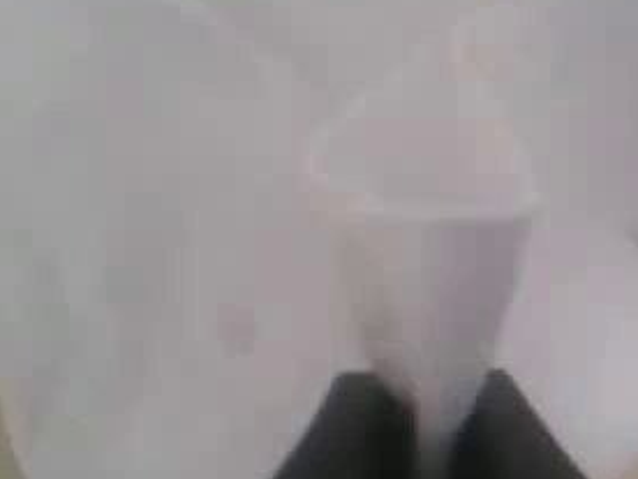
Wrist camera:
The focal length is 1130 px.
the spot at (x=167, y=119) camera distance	256 mm.
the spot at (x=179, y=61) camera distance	258 mm.
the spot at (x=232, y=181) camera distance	257 mm.
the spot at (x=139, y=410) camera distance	244 mm.
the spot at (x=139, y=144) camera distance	253 mm.
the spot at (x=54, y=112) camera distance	248 mm.
